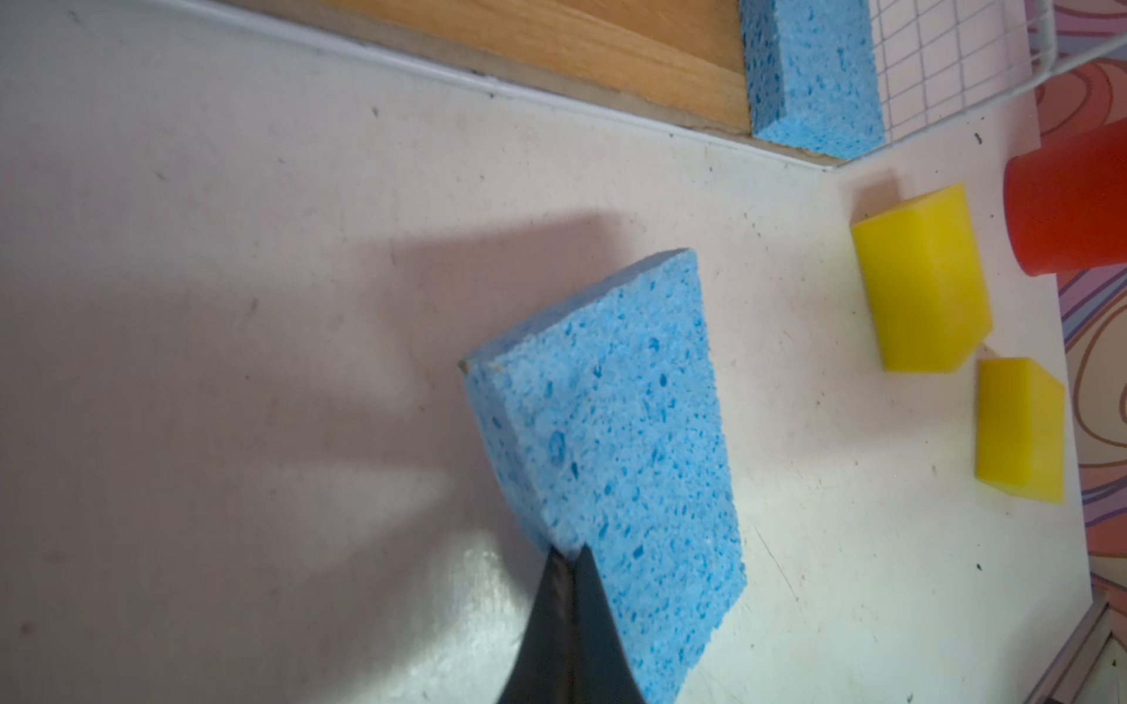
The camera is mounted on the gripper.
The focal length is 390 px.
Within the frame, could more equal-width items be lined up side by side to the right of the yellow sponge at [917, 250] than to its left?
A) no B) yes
A
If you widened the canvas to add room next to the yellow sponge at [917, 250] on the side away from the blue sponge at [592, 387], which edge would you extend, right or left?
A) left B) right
B
